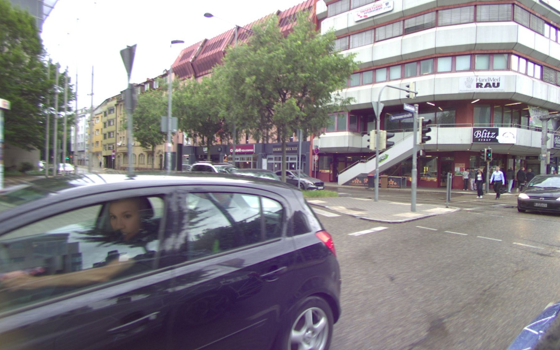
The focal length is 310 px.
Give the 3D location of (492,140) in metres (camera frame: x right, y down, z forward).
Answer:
(15.35, -2.40, 22.56)

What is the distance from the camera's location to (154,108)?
22.4 metres

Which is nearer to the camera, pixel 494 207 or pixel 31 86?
pixel 494 207

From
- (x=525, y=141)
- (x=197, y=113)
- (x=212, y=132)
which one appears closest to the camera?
(x=197, y=113)

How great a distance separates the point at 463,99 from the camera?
24101mm

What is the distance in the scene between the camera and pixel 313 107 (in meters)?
14.8

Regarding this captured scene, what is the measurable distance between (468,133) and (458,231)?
730 inches

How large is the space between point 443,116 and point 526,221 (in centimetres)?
1936

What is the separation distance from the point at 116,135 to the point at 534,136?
70449 millimetres

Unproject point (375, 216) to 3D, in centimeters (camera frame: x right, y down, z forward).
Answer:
(286, 120, 936)

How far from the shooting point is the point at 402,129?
28638 millimetres

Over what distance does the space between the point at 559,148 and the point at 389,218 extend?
86.2ft

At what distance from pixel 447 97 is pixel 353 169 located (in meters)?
9.18

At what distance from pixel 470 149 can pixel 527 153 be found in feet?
28.4

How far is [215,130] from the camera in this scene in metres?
22.2

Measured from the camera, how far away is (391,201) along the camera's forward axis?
1383 centimetres

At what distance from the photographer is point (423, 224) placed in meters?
8.45

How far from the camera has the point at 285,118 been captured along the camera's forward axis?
14.7m

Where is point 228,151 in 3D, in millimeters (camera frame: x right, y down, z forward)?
(-7181, -3181, 43548)

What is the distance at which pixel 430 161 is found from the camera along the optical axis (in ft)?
112

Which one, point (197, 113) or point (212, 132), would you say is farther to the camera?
point (212, 132)

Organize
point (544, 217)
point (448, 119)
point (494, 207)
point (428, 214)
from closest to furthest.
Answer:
point (428, 214) < point (544, 217) < point (494, 207) < point (448, 119)

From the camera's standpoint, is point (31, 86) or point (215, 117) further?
point (31, 86)
